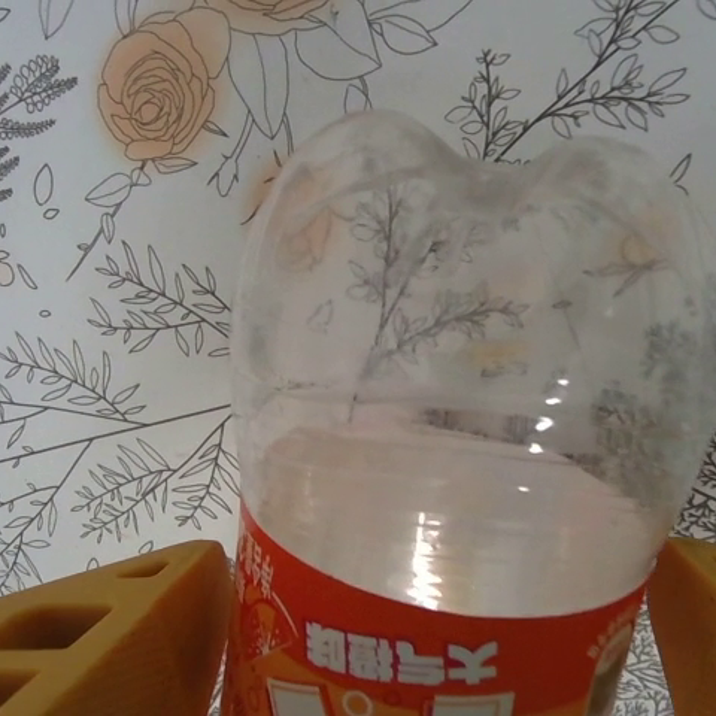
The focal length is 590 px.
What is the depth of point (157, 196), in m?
0.123
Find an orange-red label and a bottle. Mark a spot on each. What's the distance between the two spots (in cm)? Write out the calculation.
Orange-red label: pixel (321, 648), depth ≈ 6.1 cm
Bottle: pixel (481, 354), depth ≈ 10.7 cm
Gap in the image plane ≈ 3.7 cm
Depth gap = 10.7 − 6.1 = 4.6 cm
Straight-line distance = √(gap in the image plane² + depth gap²) = √(3.7² + 4.6²) = 5.9 cm
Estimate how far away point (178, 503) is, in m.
0.133
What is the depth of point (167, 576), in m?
0.078
